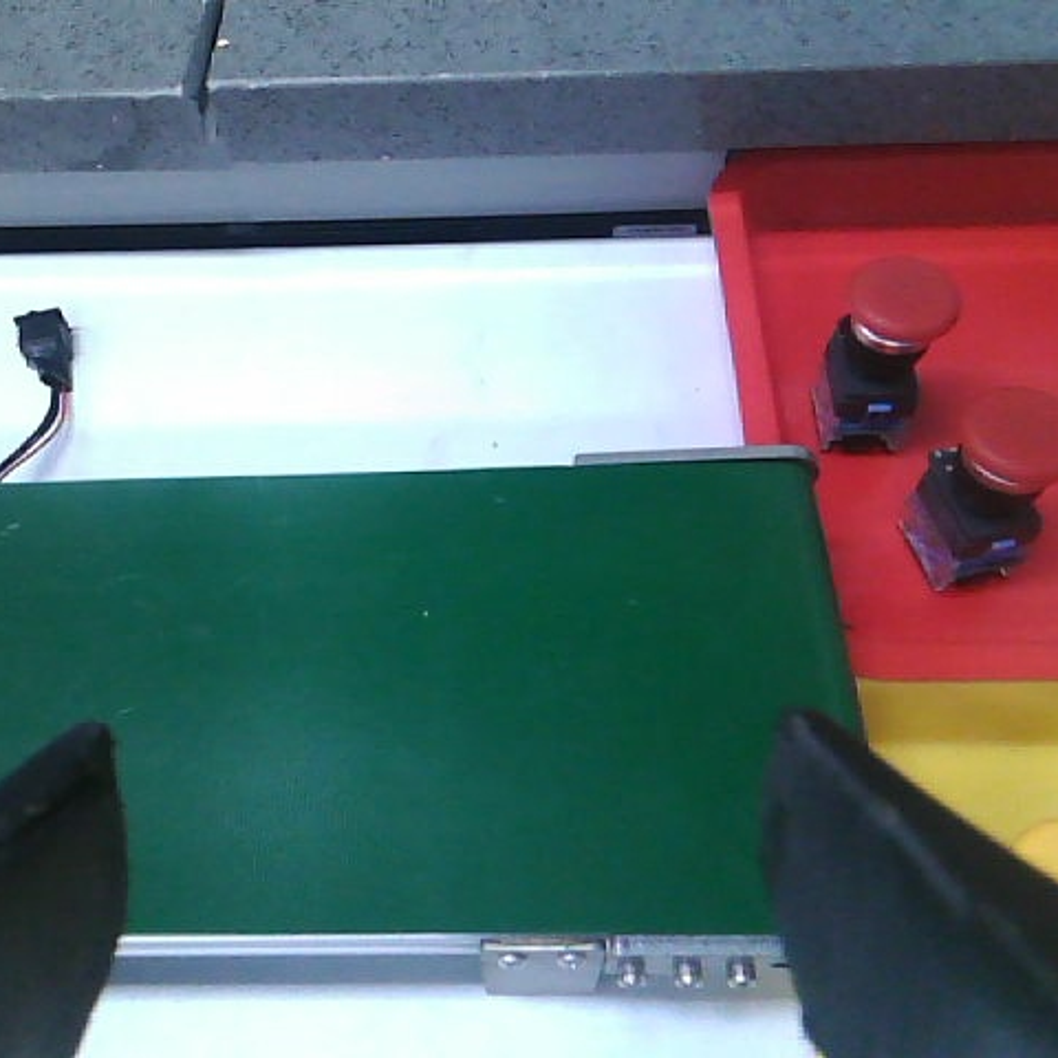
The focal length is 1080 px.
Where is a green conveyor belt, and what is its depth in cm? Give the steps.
Location: (408, 704)
Edges: (296, 479), (298, 931)
Span in the image = sqrt((298 - 296)^2 + (931 - 479)^2) = 452 px
Physical span: about 14.1 cm
Depth = focal length * physical span / span in the image = 1080 * 14.1 / 452 = 33.7 cm
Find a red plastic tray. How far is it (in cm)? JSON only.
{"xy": [1041, 225], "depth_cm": 49.3}
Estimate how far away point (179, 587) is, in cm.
34.4
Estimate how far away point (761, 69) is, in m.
0.422
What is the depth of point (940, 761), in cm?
36.7
